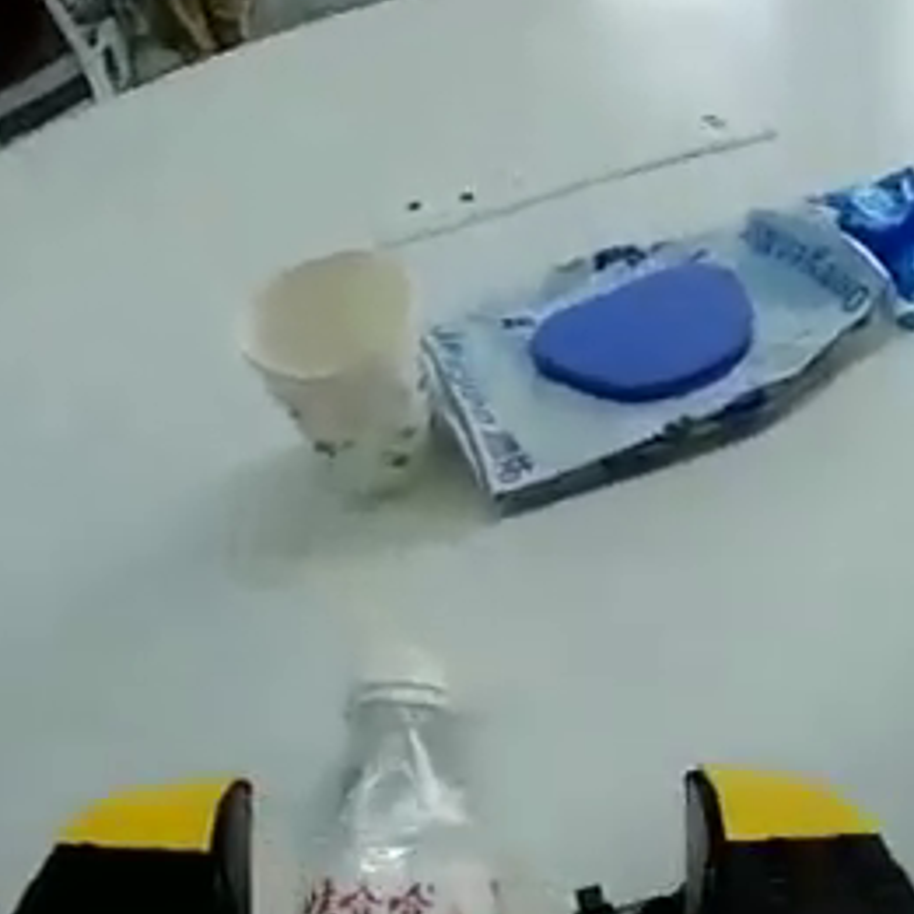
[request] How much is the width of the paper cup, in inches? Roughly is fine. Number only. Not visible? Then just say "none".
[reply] 2
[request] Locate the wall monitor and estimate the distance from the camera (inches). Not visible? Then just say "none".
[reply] none
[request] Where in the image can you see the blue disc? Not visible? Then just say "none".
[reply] (646, 348)
